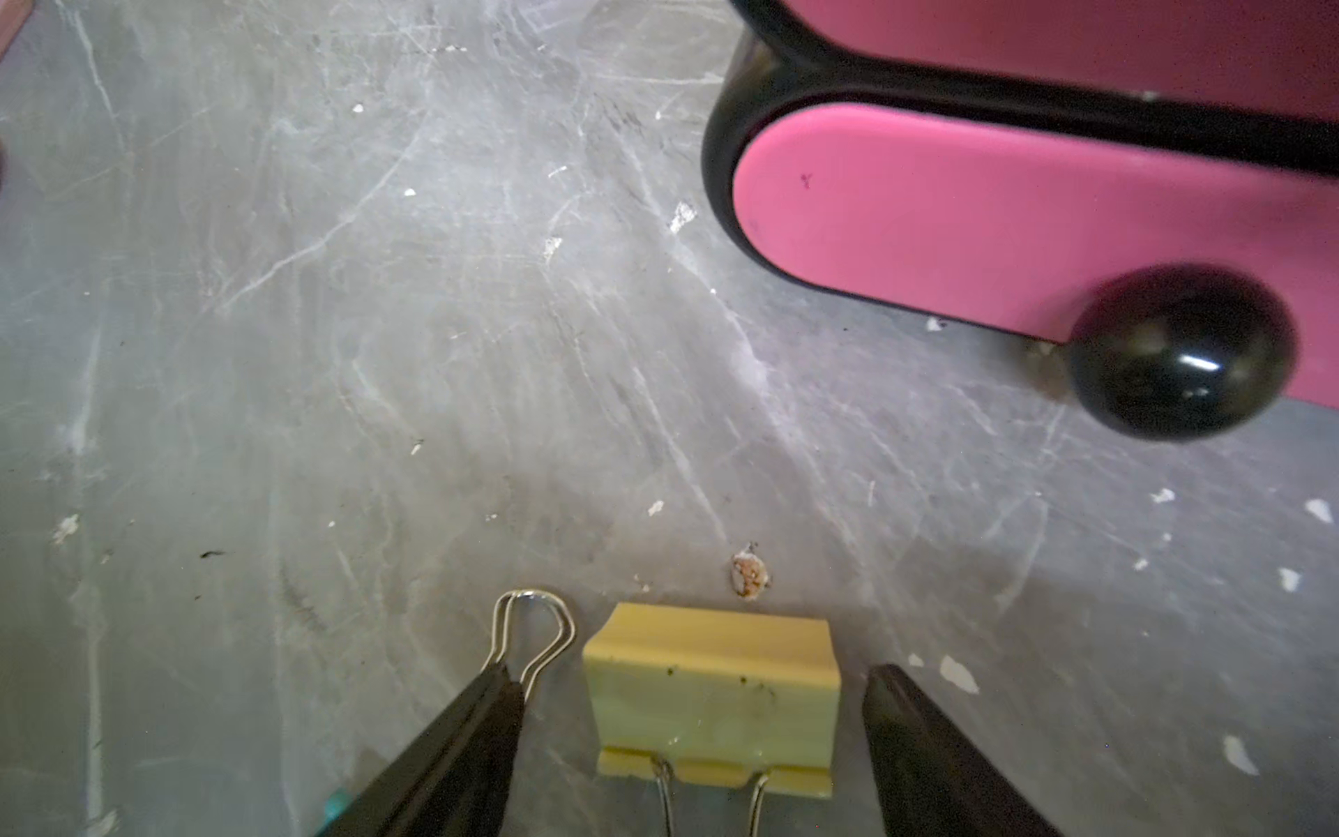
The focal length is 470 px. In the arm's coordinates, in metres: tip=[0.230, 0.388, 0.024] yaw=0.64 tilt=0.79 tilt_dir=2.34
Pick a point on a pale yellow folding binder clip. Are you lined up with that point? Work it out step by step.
Pale yellow folding binder clip: pixel (714, 681)
Going straight down, the gripper lands at: (686, 689)
Gap right in the image ≈ 0.006 m
Gap up in the image ≈ 0.003 m
Image right, in the arm's axes = (cos(yaw), sin(yaw)) = (cos(0.64), sin(0.64)) = (0.802, 0.597)
Image up, in the arm's axes = (-sin(yaw), cos(yaw)) = (-0.597, 0.802)
Move = gap right × image right + gap up × image up = 0.006 × (0.802, 0.597) + 0.003 × (-0.597, 0.802) = (0.003, 0.006) m
Goal = tip + move = (0.230, 0.388) + (0.003, 0.006) = (0.233, 0.394) m
Length of the move = √(0.003² + 0.006²) = 0.007 m
Lined up (within 0.02 m)? 0.007 < 0.02, so yes
